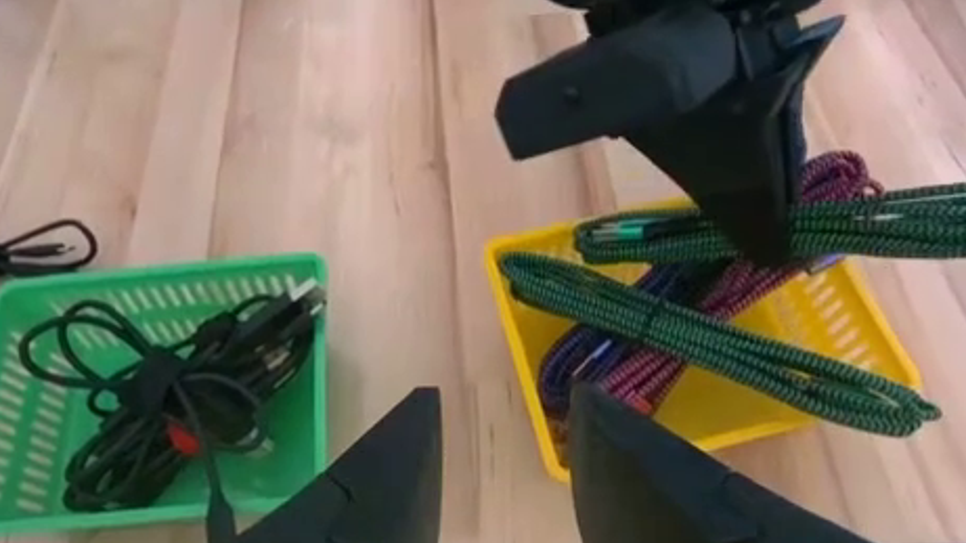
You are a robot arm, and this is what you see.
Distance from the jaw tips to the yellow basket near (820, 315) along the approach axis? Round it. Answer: 8 in
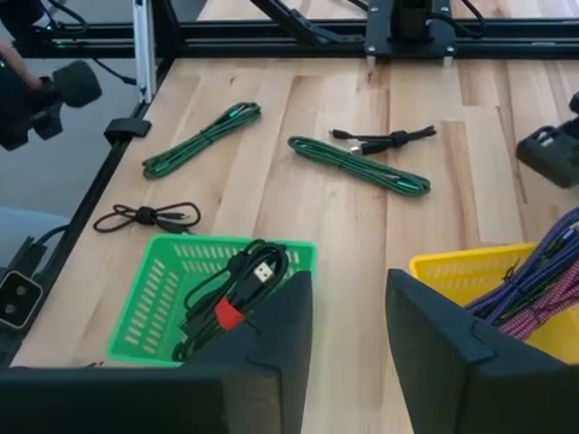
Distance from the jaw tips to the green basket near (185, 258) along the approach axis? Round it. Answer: 9 in
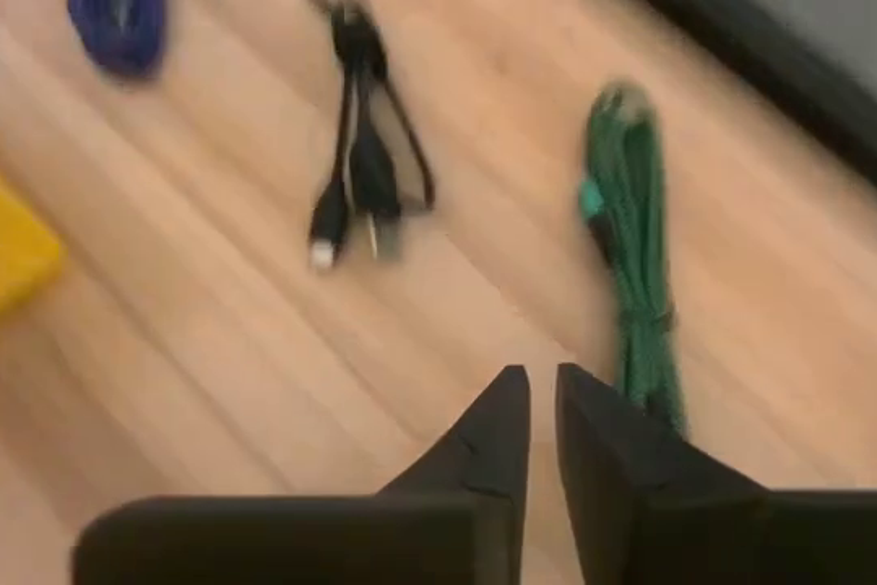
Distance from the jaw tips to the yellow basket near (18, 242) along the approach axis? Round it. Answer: 3 in
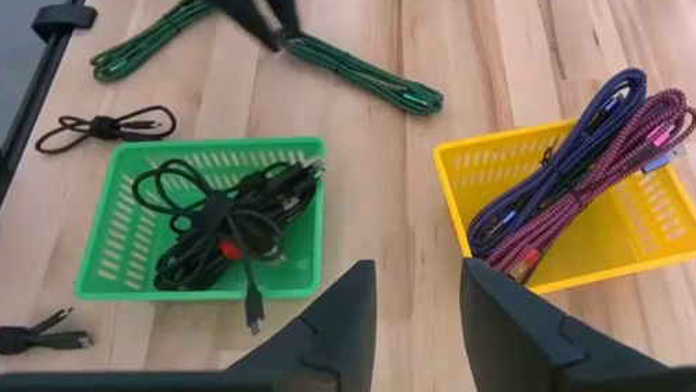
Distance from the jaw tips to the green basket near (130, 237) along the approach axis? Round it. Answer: 8 in
